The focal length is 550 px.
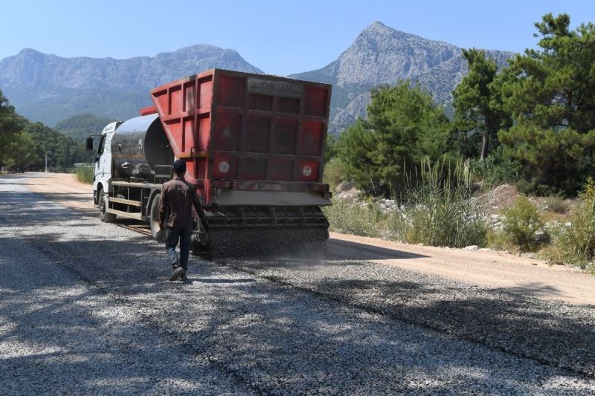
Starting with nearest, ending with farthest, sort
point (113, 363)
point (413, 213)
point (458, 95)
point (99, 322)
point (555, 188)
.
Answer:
point (113, 363)
point (99, 322)
point (413, 213)
point (555, 188)
point (458, 95)

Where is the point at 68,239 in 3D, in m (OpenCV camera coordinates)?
(-4.76, 0.86, 11.47)

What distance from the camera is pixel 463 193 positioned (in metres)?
12.9

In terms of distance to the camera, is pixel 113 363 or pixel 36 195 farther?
pixel 36 195

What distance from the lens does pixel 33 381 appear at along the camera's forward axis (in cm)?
396

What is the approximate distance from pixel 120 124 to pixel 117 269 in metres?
7.12

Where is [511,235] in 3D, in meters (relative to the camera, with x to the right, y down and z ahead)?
(5.00, 0.87, 12.93)

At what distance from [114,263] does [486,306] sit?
5647 millimetres

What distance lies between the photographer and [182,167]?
7828mm

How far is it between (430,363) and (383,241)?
923 centimetres

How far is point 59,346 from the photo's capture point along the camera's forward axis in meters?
4.73

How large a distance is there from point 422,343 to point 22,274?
5816 mm

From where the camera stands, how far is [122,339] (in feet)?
16.2

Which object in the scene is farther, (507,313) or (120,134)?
(120,134)

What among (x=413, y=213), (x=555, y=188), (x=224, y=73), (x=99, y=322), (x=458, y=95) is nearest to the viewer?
(x=99, y=322)

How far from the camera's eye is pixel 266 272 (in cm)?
843

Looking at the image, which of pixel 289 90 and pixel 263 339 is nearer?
pixel 263 339

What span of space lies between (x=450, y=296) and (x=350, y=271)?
204 centimetres

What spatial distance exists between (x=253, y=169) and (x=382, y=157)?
2409 centimetres

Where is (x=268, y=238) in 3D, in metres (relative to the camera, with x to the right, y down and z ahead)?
(-0.52, 0.73, 9.99)

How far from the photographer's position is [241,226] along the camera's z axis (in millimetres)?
9594

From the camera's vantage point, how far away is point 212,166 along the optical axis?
951 cm

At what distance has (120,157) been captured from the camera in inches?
542
